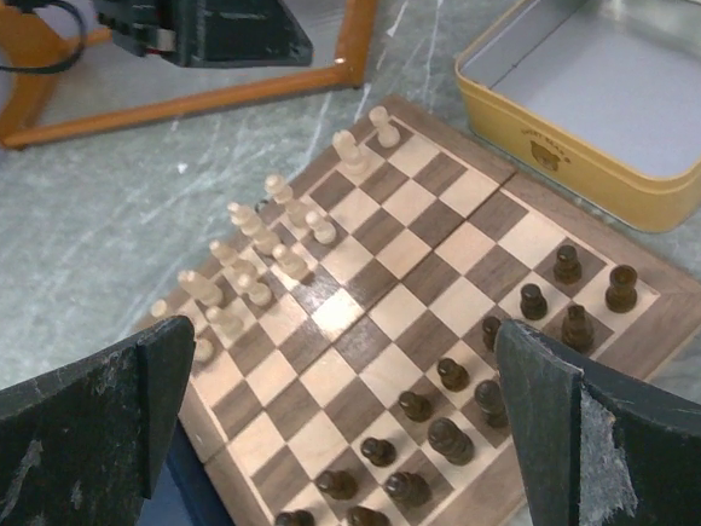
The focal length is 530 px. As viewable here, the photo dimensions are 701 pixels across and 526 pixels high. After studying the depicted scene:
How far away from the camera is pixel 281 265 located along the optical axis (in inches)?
15.63

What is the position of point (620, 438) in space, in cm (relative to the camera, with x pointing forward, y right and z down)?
(7.5, 3.9, 2.6)

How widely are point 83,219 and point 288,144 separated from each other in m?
0.246

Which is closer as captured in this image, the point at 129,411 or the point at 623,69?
the point at 129,411

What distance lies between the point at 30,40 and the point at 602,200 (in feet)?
2.458

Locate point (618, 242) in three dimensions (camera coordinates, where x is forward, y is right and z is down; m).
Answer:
(0.308, 0.160, -0.012)

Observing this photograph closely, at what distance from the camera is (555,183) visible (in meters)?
0.373

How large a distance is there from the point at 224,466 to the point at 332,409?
0.265 feet

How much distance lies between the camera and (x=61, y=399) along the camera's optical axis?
0.303ft

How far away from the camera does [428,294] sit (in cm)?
33.9

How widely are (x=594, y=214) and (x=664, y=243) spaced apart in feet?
0.158

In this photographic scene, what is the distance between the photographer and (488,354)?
0.306 m

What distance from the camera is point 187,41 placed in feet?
0.801

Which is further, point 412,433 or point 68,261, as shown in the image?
point 68,261

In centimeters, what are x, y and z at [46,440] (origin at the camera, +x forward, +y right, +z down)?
(8.3, -4.8, 2.8)

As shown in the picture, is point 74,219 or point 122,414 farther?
point 74,219

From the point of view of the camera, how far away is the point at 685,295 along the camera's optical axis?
0.279 metres

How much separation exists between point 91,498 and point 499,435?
233 mm

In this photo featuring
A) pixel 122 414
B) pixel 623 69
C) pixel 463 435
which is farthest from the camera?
pixel 623 69

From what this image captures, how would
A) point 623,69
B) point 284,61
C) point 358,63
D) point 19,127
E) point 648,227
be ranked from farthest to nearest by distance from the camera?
point 19,127 > point 358,63 > point 623,69 > point 648,227 > point 284,61

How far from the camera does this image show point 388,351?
13.03 inches

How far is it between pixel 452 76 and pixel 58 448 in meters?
0.442

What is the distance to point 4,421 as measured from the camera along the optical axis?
3.11 inches
